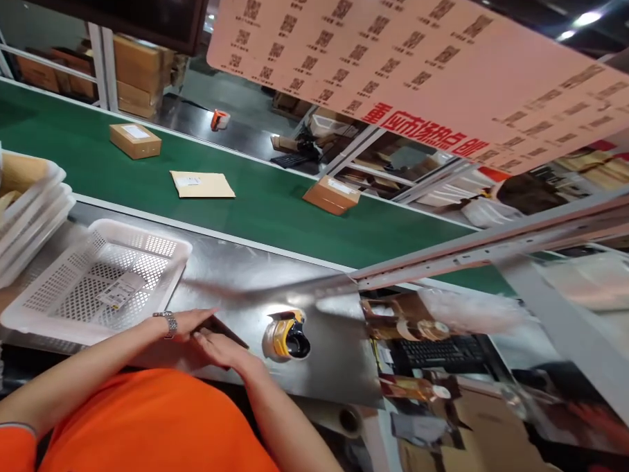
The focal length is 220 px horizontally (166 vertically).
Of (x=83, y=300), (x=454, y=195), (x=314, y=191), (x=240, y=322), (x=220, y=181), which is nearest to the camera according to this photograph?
(x=83, y=300)

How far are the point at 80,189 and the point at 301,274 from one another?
44.34 inches

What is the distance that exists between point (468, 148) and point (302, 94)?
314 mm

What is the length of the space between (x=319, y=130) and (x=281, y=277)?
5.758 ft

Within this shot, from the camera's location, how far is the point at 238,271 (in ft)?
2.588

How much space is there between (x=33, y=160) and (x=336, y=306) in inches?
45.21

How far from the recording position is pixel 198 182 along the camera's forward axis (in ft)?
3.007

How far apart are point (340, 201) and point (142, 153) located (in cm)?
108.4

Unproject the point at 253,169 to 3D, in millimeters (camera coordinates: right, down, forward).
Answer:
(-343, -541, 1320)

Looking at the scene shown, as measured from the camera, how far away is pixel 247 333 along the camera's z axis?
2.191 feet

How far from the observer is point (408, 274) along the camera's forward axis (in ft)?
3.417

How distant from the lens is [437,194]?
7.463ft

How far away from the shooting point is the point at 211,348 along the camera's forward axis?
414 mm

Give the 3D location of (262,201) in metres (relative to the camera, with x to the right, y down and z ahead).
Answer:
(-0.257, -0.243, 1.168)

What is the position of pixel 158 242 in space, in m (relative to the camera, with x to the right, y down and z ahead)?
(-0.482, 0.026, 0.592)

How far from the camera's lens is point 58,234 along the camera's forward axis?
0.451 metres

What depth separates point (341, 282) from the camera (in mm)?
1101

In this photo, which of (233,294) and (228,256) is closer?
(233,294)

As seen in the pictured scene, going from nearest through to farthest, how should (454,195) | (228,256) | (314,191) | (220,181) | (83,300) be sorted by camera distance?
1. (83,300)
2. (228,256)
3. (220,181)
4. (314,191)
5. (454,195)

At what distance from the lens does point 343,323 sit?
96.7 centimetres

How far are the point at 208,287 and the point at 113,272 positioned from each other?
1.039 feet

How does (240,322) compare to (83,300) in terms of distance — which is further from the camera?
(240,322)

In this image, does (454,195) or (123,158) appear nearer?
(123,158)
